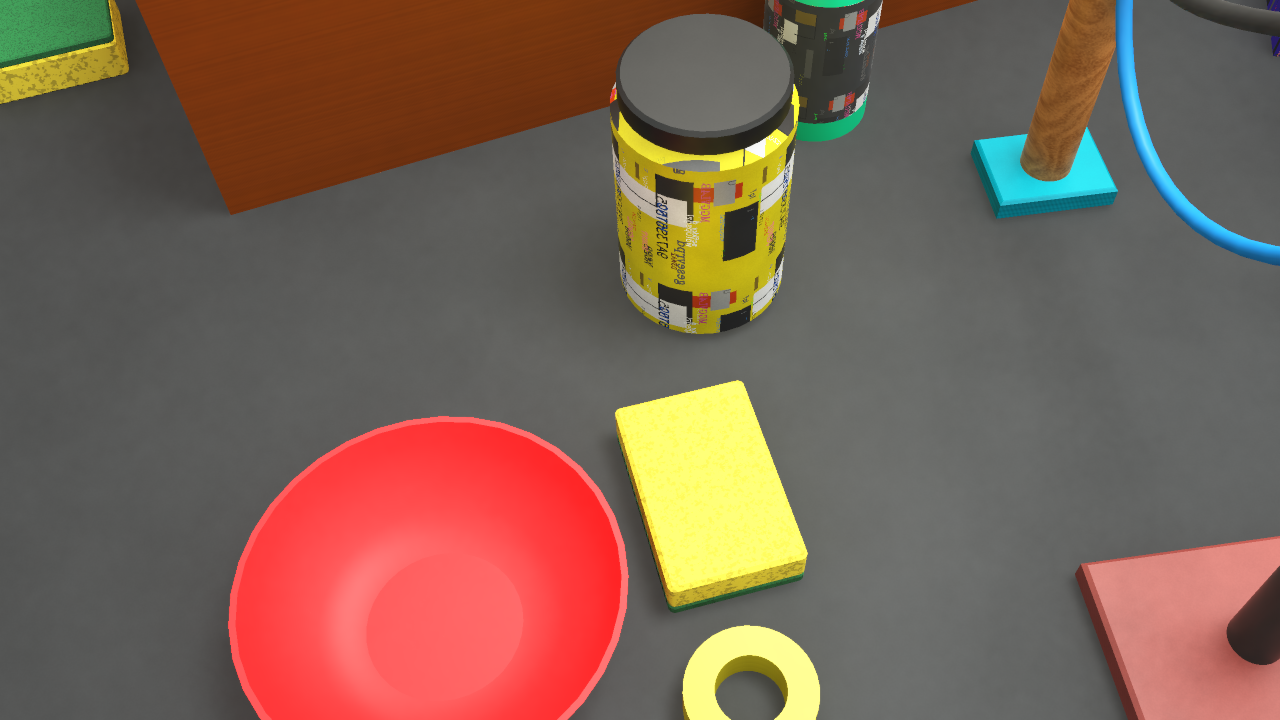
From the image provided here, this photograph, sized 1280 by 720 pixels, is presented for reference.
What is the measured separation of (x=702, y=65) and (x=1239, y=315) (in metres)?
0.329

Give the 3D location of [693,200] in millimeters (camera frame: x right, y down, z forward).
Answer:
(25, -74, 586)

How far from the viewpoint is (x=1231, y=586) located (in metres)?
0.572

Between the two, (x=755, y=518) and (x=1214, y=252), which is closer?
(x=755, y=518)

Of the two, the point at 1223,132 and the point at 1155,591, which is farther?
the point at 1223,132

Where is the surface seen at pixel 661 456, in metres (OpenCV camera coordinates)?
(0.010, 0.047, 0.607)

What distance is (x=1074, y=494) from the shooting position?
0.618 meters

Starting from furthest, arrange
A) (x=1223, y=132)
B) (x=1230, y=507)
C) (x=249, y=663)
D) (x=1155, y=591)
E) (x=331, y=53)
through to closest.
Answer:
(x=1223, y=132)
(x=331, y=53)
(x=1230, y=507)
(x=1155, y=591)
(x=249, y=663)

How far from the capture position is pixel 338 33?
667 millimetres

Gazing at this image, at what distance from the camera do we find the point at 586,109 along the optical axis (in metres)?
0.777

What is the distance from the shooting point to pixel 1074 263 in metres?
0.701

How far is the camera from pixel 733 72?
0.578m

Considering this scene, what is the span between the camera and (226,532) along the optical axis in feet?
2.032

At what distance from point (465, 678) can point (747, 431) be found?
0.177 m

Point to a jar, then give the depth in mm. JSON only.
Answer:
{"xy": [703, 170], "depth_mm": 570}

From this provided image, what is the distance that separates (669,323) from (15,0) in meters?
0.485

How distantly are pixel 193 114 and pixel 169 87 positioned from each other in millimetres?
149

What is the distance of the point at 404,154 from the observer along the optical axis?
2.464 feet
